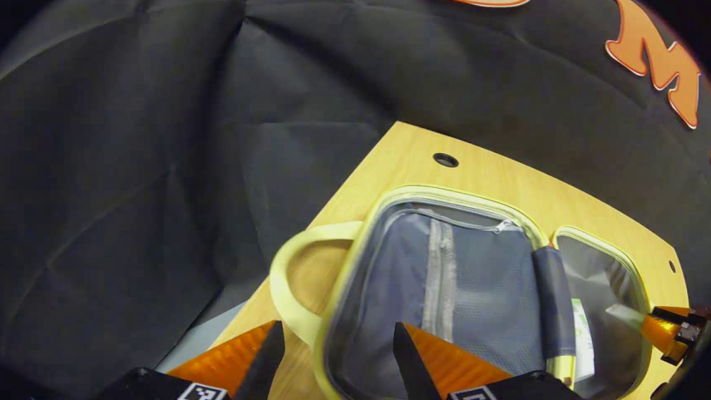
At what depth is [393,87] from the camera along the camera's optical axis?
1.875ft

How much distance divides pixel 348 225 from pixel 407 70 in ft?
1.462

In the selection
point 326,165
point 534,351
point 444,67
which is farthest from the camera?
point 326,165

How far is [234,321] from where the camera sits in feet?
0.672

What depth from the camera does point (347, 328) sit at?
18.8 cm

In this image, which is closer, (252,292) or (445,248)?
(445,248)

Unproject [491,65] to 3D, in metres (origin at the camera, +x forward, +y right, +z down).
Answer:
(0.435, 0.283, -0.321)

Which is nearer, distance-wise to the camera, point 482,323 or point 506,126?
point 482,323

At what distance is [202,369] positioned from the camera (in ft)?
0.240

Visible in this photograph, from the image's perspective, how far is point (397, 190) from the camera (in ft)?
1.022

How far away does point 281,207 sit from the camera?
791mm

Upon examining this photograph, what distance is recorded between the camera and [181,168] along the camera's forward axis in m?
0.524

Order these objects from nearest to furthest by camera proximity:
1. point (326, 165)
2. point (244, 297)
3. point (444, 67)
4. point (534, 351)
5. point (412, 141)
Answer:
point (534, 351) → point (444, 67) → point (412, 141) → point (326, 165) → point (244, 297)

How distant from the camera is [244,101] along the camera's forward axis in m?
0.566

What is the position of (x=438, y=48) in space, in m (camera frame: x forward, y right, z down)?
(0.455, 0.177, -0.362)

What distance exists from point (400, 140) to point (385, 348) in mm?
514

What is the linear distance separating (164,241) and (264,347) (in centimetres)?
63.0

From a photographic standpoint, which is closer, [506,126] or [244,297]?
[506,126]

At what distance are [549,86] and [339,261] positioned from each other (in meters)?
0.567

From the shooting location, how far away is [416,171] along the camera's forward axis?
49.4cm

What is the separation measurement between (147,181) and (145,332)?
55.1 centimetres

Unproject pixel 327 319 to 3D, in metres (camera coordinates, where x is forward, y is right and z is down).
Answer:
(0.178, -0.020, 0.100)

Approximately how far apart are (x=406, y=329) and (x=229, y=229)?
31.44 inches
